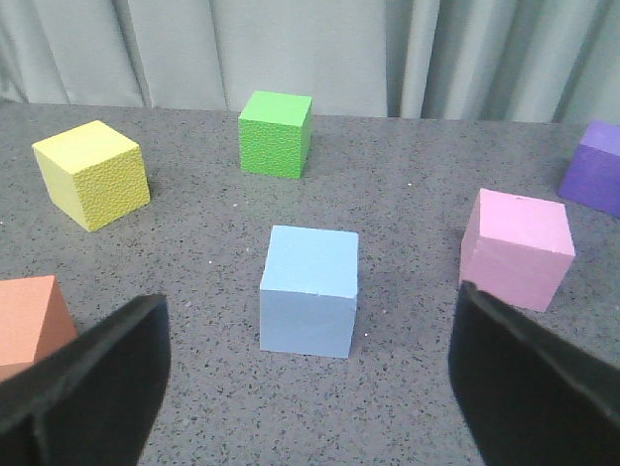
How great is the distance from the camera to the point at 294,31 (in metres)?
0.529

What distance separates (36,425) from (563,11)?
61.8 centimetres

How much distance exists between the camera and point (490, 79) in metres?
0.603

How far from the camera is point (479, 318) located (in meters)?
0.097

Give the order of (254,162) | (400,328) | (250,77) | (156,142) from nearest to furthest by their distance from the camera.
(400,328) < (254,162) < (156,142) < (250,77)

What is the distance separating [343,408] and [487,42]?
1.473 ft

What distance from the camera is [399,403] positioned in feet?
1.009

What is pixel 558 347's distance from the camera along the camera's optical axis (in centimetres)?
8.1

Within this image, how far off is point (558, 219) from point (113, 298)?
1.078 feet

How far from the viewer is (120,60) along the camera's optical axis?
1.786 ft

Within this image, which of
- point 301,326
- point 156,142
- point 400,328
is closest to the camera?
point 301,326

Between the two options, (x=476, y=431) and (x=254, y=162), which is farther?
(x=254, y=162)

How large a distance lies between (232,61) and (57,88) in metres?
0.213

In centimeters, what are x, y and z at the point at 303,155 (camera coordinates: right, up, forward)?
(-0.7, 7.7, 48.3)

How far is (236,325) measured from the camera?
13.63 inches

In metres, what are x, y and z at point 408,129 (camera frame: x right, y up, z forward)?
(0.116, 0.122, 0.570)

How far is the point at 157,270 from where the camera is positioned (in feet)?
1.250

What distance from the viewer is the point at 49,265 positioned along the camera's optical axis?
1.245ft

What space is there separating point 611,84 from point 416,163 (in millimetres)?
290

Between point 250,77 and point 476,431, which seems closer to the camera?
point 476,431

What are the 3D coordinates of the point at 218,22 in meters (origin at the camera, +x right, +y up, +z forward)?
(-0.100, 0.231, 0.526)

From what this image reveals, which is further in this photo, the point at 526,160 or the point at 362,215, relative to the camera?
the point at 526,160

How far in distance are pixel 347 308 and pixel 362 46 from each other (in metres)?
0.352
